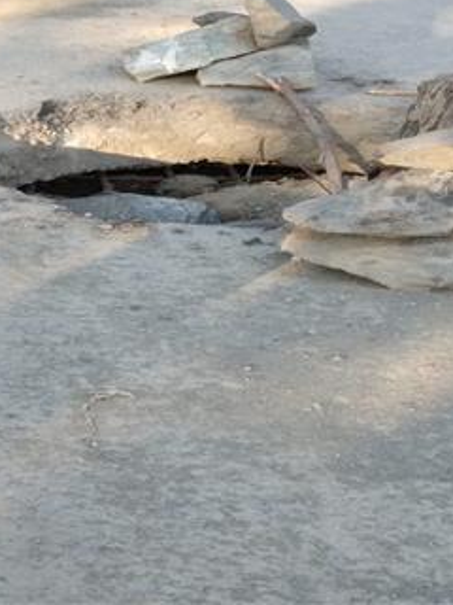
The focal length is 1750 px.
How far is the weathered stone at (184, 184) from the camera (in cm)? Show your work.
Edges: (157, 186), (219, 186)
True size ≈ 25.2 cm
Size in the image = 219 − 157 = 62 px
Depth = focal length × true size ÷ size in the image = 1750 × 25.2 ÷ 62 = 711.3 cm
